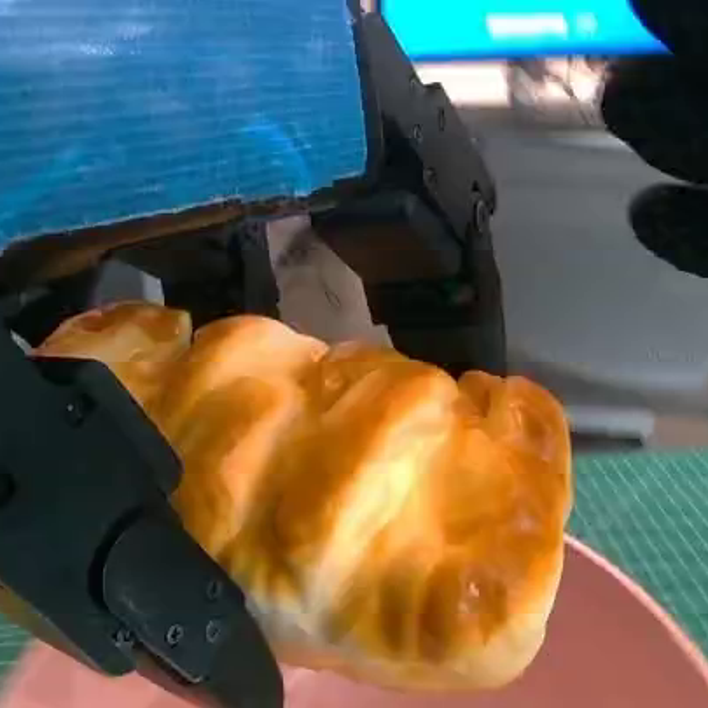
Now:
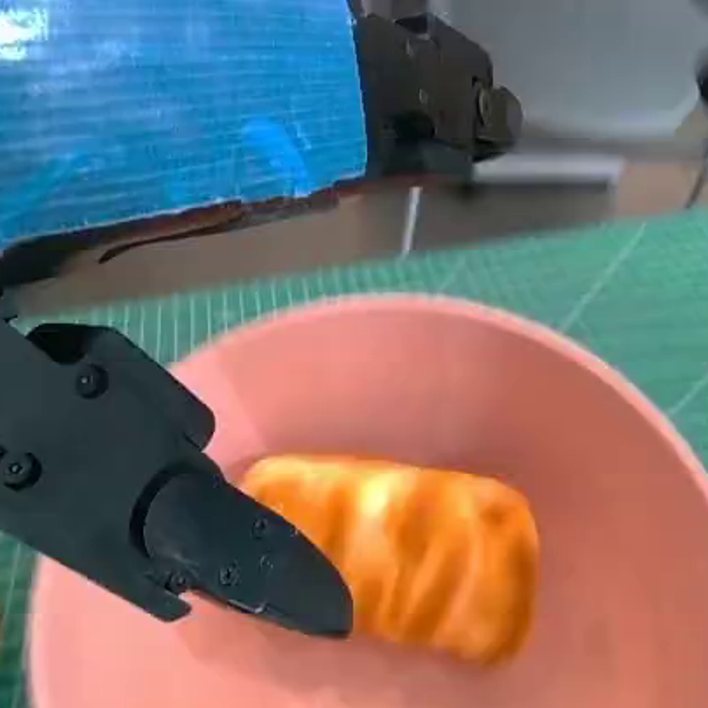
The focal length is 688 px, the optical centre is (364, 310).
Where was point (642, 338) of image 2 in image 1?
[662, 568]
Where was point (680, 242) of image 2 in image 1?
[702, 475]
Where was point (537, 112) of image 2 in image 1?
[567, 358]
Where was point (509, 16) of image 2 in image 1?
[541, 269]
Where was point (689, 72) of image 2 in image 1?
out of view
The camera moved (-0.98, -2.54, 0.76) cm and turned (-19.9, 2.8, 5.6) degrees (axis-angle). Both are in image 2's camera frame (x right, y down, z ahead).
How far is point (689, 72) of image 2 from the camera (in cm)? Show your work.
Same point in image 1: out of view, so can't triangulate
Estimated depth ≈ 89.9 cm
